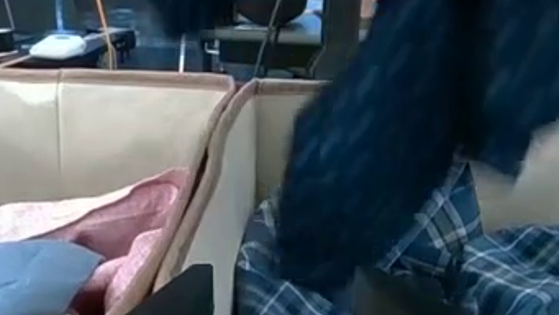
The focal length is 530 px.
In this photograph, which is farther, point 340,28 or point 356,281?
point 340,28

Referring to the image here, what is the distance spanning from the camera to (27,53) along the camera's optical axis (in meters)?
1.82

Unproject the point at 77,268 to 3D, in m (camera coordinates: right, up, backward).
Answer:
(-0.102, -0.056, -0.255)

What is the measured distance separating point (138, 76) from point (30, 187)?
130 millimetres

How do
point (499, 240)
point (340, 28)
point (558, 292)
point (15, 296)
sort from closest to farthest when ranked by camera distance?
point (15, 296)
point (558, 292)
point (499, 240)
point (340, 28)

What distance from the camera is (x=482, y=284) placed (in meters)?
0.30

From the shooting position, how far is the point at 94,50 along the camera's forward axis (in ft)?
6.80

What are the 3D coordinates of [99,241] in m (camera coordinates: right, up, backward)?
(-0.111, -0.052, -0.313)

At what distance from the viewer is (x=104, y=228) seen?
1.036 ft

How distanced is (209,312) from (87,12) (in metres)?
3.28

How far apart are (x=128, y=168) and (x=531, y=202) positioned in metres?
0.30

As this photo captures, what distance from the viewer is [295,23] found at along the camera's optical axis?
1.03 metres

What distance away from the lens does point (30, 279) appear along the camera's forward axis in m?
0.24

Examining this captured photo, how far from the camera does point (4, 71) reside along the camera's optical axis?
39.6 cm

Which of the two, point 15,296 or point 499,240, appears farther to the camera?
point 499,240

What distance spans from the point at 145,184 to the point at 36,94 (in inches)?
5.34

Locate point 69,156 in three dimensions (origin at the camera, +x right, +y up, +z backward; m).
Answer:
(-0.166, 0.001, -0.403)

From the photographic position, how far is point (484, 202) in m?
0.40

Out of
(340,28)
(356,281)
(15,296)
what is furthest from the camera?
(340,28)

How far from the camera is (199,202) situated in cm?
19.9

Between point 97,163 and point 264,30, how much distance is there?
0.65 metres

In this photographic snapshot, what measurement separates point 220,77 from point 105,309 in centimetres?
19.2
